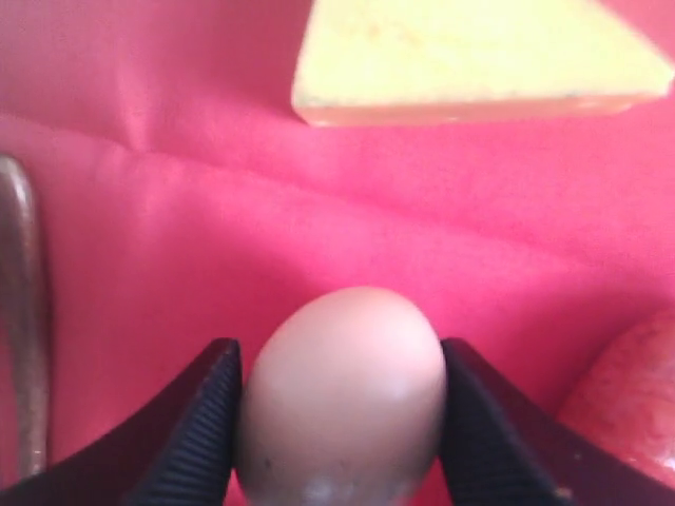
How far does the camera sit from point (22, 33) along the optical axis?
0.467 feet

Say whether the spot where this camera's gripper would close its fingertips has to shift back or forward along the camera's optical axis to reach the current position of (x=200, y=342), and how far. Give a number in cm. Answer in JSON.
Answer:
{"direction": "forward", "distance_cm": 2.6}

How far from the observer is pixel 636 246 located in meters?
0.125

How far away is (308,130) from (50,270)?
0.283 feet

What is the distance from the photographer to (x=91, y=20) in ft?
0.454

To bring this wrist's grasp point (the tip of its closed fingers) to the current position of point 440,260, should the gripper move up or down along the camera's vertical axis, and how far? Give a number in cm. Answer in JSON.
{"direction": "up", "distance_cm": 2.6}

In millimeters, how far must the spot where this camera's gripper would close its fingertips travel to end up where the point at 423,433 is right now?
28

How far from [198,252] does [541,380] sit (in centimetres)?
9.5

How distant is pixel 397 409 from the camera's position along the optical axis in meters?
0.094

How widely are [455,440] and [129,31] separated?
0.413 ft

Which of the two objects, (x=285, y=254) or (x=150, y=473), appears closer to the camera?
(x=150, y=473)

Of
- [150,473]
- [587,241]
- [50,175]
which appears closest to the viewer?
[150,473]

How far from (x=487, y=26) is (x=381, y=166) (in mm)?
46

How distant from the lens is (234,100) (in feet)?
0.443

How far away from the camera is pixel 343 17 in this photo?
97 mm

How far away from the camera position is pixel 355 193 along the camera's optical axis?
0.134m

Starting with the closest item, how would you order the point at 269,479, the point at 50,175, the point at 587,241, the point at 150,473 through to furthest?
the point at 150,473, the point at 269,479, the point at 587,241, the point at 50,175

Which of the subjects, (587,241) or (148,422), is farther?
(587,241)

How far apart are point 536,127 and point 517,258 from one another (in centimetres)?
3.2

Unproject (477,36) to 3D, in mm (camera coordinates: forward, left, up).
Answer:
(94, -25, 35)

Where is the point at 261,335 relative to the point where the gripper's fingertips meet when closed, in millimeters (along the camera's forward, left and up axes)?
(23, 22, 5)

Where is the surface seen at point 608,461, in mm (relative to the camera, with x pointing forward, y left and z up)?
(72, -37, -31)

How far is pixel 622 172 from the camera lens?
123mm

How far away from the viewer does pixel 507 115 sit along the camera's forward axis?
0.116 metres

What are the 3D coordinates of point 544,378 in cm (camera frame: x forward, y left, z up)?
(13.2, -5.3, -3.7)

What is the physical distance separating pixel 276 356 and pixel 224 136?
63 mm
